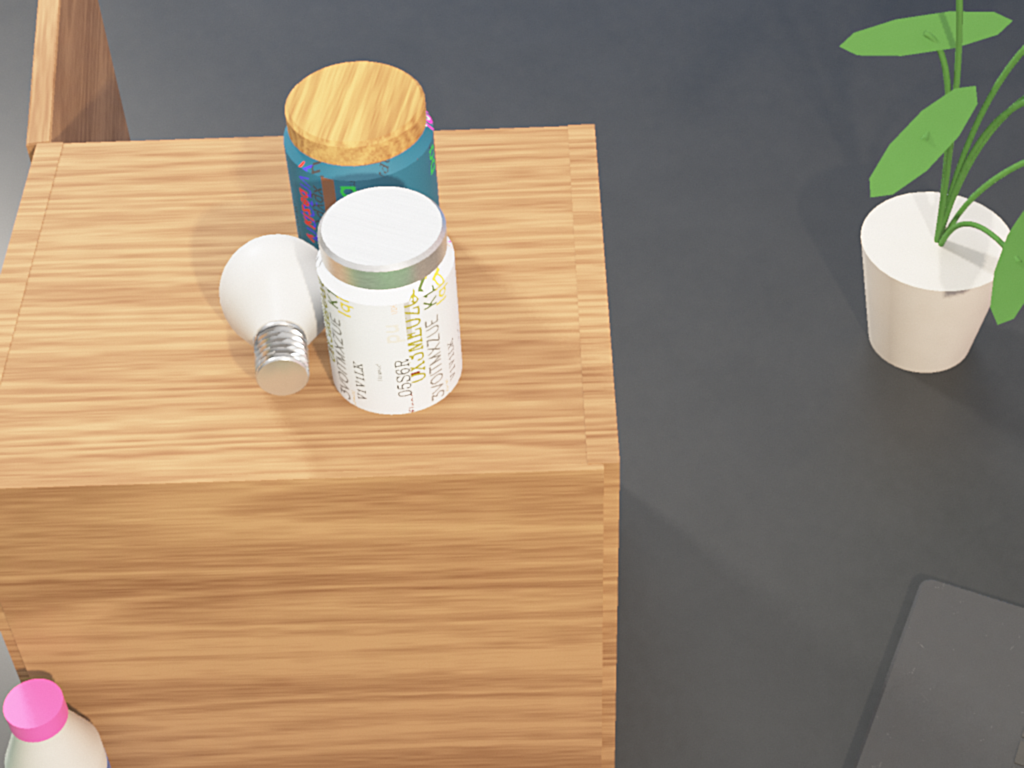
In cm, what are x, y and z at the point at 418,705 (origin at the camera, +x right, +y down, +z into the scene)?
(-5.0, 17.3, 95.9)

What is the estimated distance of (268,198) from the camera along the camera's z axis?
97.0 cm

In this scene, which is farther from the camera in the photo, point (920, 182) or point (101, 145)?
point (920, 182)

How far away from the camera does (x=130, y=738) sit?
978 mm

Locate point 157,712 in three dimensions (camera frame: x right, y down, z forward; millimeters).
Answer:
(-192, 177, 961)

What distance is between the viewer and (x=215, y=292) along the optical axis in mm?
918

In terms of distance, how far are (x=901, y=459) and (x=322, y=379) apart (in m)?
0.492

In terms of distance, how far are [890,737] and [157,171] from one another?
0.532 m

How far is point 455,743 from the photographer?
0.986m

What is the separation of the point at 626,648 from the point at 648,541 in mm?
87

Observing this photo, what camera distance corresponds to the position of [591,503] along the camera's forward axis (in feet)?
2.761

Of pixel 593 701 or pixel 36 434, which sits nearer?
pixel 36 434

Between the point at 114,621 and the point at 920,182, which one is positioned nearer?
the point at 114,621

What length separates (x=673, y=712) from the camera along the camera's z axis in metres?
1.070

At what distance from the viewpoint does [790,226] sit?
4.518 feet

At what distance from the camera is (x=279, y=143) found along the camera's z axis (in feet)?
3.292

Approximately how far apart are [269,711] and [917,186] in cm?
71.6
